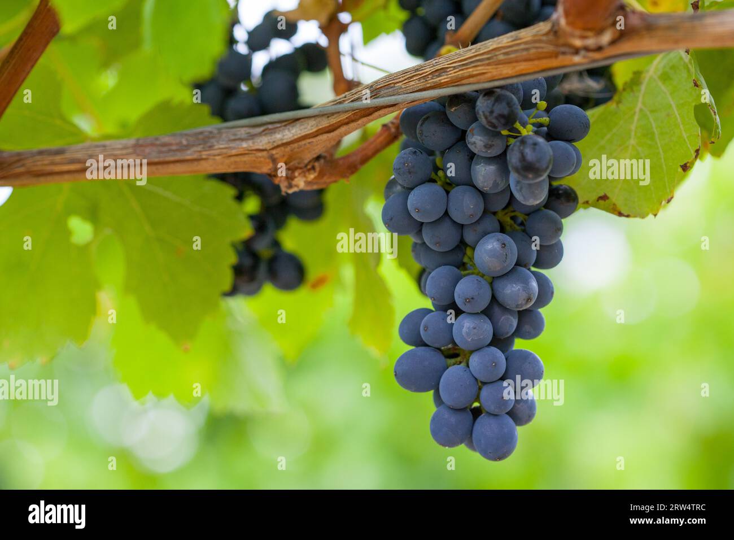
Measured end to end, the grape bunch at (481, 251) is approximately 154mm.
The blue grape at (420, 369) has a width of 19mm.
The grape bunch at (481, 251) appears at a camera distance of 416mm.
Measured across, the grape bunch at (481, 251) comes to 77mm.
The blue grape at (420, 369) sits 421mm from the camera.
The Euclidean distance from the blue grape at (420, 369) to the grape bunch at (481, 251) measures 57mm.
